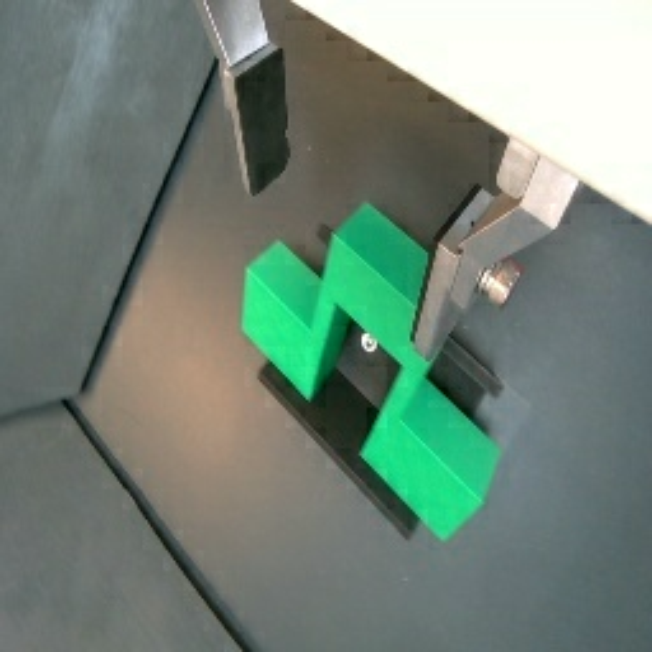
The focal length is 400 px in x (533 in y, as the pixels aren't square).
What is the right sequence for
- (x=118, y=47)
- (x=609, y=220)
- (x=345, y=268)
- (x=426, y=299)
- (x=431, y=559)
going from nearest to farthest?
(x=426, y=299) → (x=345, y=268) → (x=609, y=220) → (x=431, y=559) → (x=118, y=47)

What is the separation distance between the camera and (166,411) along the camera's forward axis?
0.33 meters

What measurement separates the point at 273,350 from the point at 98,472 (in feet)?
0.65

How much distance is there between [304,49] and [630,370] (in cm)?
26.1

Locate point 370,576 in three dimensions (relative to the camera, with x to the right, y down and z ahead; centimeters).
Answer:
(3.6, 13.0, 27.3)

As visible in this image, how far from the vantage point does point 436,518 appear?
0.22 metres

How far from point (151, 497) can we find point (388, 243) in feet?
0.87

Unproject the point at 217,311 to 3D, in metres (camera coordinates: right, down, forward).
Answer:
(-0.079, -0.008, 0.313)

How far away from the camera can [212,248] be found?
1.030 ft

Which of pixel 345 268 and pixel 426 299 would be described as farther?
pixel 345 268

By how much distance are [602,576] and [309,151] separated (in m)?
0.27

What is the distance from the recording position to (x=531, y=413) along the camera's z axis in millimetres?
240

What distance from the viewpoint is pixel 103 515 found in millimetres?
324

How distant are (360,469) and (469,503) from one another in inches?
2.54

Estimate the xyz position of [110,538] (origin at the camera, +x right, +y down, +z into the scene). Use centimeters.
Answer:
(-16.8, 12.9, 31.7)

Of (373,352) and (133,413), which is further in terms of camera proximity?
(133,413)

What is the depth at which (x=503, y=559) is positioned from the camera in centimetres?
24.5

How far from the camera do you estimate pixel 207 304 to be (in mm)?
315

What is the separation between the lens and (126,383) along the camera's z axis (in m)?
0.34

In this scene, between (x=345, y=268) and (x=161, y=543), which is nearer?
(x=345, y=268)

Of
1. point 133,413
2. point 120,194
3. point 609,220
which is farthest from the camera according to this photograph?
point 133,413

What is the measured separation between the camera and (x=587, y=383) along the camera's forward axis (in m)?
0.23

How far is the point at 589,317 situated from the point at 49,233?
38.0 cm
